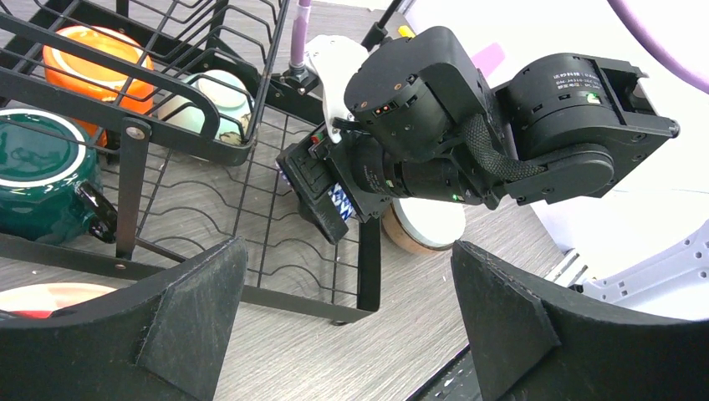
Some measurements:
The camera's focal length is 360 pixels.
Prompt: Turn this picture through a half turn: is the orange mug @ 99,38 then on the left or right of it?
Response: right

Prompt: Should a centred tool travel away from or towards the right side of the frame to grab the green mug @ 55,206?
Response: away from

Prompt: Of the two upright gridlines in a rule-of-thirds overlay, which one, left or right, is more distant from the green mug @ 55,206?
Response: right

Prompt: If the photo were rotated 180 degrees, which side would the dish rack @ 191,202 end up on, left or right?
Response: right

